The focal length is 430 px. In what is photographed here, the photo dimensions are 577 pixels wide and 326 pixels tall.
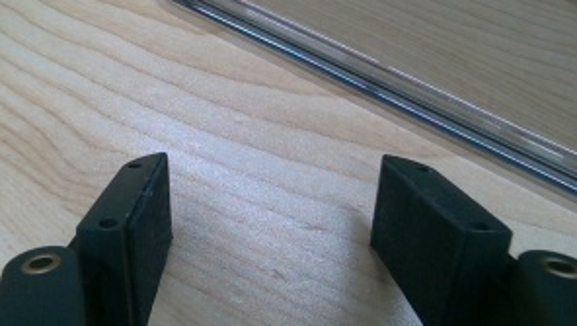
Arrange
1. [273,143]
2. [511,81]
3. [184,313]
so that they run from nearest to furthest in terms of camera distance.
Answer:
[184,313] → [273,143] → [511,81]

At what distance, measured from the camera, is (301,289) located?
0.331ft

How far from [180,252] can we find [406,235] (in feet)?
0.174

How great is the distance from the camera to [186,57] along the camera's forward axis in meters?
0.135

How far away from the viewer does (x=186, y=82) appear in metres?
0.129

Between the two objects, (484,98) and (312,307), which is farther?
(484,98)

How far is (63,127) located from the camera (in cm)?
11.7

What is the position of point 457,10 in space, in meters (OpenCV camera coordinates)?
(0.058, -0.053, 0.157)

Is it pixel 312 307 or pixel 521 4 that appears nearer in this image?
pixel 312 307

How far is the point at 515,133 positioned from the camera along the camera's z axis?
131mm

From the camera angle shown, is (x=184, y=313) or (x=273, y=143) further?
(x=273, y=143)

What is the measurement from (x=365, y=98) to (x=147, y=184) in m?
0.081

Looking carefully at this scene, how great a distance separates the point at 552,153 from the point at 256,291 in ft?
0.305

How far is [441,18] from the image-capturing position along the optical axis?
0.154 metres

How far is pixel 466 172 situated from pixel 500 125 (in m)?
0.021

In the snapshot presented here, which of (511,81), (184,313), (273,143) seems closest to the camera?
(184,313)

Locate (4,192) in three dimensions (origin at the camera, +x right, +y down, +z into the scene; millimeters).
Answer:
(-76, 8, 105)

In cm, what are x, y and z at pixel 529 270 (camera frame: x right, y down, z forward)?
(3.6, 1.6, 6.7)

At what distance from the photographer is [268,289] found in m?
0.100

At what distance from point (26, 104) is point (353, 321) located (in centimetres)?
11.0

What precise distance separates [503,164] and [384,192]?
51 millimetres

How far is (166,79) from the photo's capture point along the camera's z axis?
0.425ft

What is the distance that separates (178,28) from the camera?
141mm
